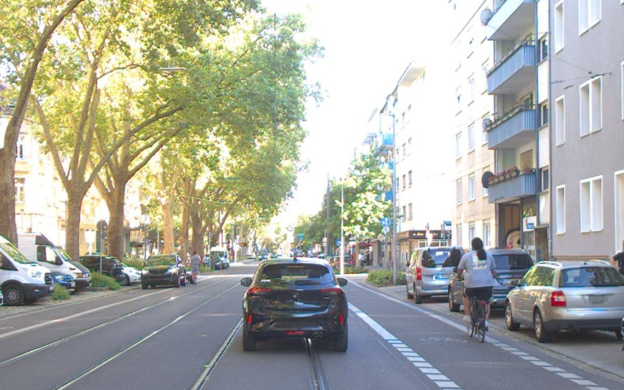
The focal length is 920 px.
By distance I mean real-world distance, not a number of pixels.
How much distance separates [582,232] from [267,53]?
63.9 ft

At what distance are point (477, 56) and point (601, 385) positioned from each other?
43.5 meters

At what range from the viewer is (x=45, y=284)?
101 ft

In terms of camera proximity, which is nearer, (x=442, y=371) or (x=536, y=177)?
(x=442, y=371)

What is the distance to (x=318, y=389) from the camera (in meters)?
10.5

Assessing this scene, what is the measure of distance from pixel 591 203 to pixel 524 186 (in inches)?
312

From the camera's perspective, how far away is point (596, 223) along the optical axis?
108ft

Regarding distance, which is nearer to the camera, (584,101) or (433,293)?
(433,293)

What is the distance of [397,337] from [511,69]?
28.1 metres

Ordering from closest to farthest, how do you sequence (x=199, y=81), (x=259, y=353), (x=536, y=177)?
(x=259, y=353) < (x=536, y=177) < (x=199, y=81)

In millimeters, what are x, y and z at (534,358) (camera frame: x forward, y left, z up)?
(14711, -3571, -2485)

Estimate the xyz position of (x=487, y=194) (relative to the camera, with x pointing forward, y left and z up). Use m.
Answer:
(51.46, -9.72, 0.01)

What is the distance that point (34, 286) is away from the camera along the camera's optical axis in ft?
99.7

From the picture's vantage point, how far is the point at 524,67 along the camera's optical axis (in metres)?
41.6

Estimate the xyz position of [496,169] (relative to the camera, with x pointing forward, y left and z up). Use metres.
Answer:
(48.52, -9.65, 1.26)

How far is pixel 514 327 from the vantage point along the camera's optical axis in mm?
19849

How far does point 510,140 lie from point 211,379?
116 feet

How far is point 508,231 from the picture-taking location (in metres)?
47.9

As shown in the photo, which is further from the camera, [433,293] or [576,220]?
[576,220]

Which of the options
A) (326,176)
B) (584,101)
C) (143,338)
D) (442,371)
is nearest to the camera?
(442,371)

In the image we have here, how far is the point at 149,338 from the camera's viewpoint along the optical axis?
17165 mm

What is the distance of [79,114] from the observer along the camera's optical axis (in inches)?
1935

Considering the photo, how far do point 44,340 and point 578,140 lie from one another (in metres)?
23.6
